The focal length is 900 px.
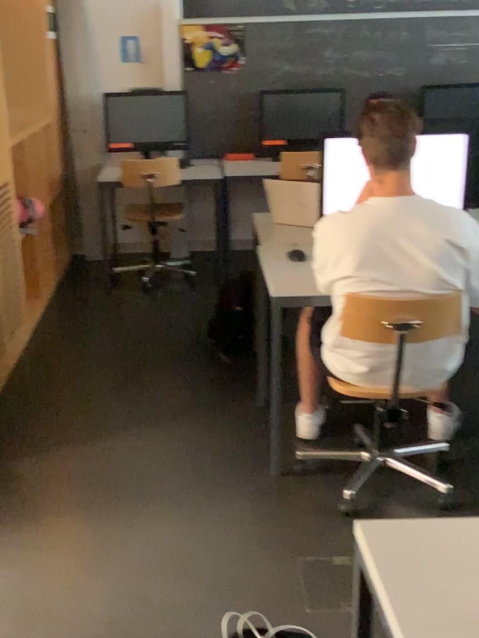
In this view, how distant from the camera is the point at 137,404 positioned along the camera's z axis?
13.1 ft

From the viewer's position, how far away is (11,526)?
298 cm

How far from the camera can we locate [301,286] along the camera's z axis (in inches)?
121

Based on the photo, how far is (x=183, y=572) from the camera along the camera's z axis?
2710 mm

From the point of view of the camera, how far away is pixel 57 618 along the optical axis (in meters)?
2.49

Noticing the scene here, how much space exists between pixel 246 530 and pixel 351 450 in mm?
620

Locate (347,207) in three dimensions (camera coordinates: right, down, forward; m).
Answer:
(0.35, -0.37, 2.98)

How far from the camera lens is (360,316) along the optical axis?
9.42ft

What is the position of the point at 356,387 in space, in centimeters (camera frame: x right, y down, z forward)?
(39, 23, 300)

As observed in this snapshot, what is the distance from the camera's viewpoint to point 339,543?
2905 millimetres

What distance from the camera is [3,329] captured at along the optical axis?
4.38m

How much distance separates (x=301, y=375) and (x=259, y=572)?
1.07 m

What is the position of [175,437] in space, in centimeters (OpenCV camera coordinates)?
(-26, 49, 364)

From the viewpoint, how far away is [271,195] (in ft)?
13.4
